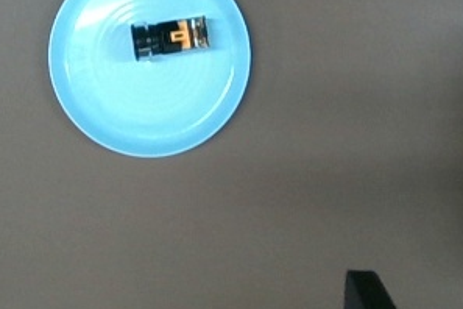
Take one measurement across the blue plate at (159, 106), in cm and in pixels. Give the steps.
True span ~ 18.7 cm
Edge pixels: (49, 56), (250, 56)
Span in the image = 250 - 49 = 201 px
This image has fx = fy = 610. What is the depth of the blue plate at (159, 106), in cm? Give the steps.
Distance = focal length * true span / span in the image = 610 * 18.7 / 201 = 56.8 cm
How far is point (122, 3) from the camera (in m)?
0.566
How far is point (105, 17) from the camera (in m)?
0.567
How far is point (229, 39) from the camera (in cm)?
56.5
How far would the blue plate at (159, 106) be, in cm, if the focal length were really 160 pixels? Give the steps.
Distance = focal length * true span / span in the image = 160 * 18.7 / 201 = 14.9 cm
